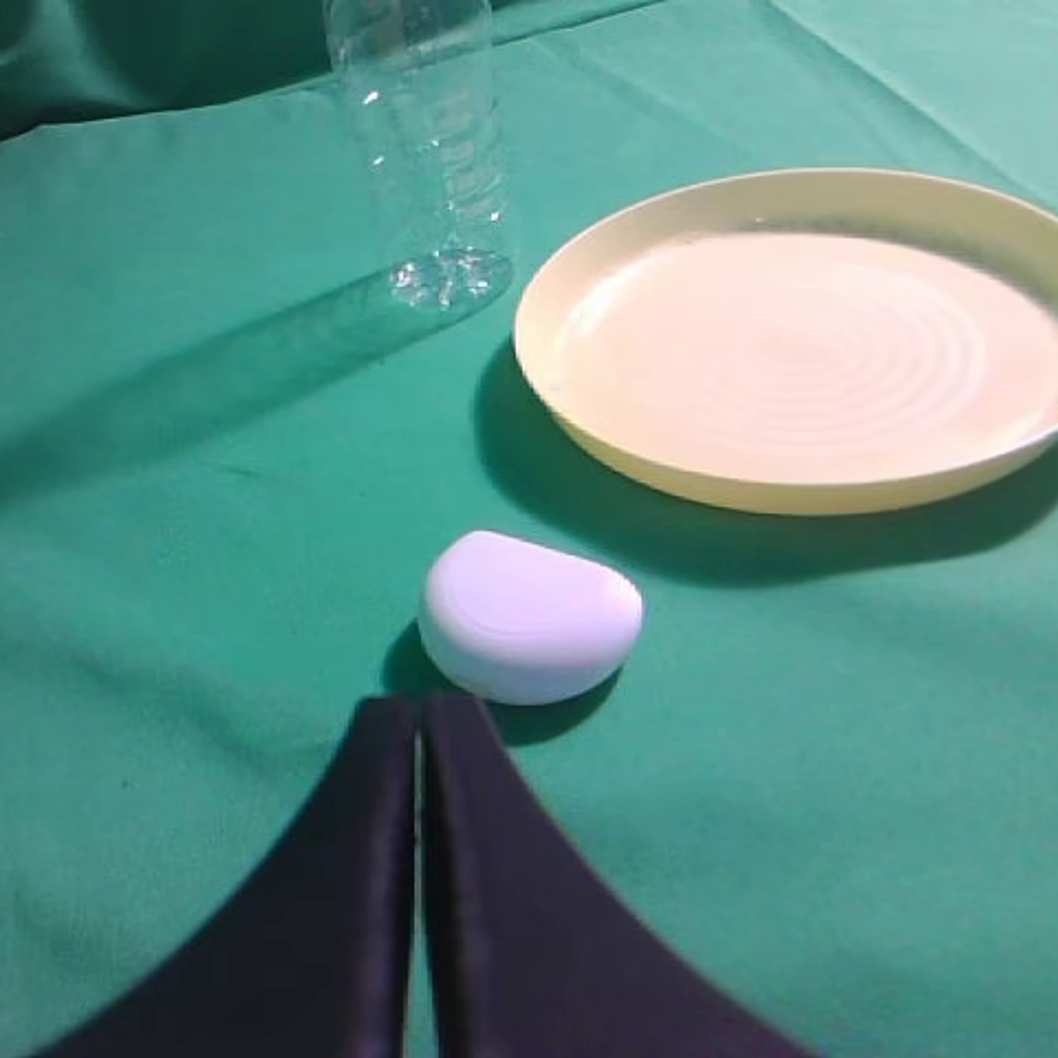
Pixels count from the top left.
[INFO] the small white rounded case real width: 2.2 inches
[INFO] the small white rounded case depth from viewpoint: 10.8 inches
